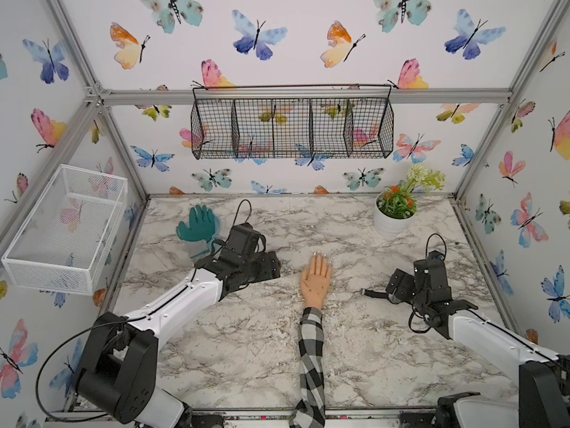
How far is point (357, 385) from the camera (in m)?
0.82
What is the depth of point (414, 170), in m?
1.02
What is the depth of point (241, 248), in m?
0.68
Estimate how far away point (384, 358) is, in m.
0.86
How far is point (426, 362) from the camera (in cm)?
86.0
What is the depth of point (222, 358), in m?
0.87
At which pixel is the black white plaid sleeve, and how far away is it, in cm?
(311, 407), 74.5 cm
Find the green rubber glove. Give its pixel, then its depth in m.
(203, 225), 1.139 m
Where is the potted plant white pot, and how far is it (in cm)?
(396, 205), 99.8 cm
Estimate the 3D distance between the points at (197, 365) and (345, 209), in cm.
70.0
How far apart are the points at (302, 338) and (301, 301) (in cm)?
13.3
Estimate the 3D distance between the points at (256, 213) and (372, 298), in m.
0.49
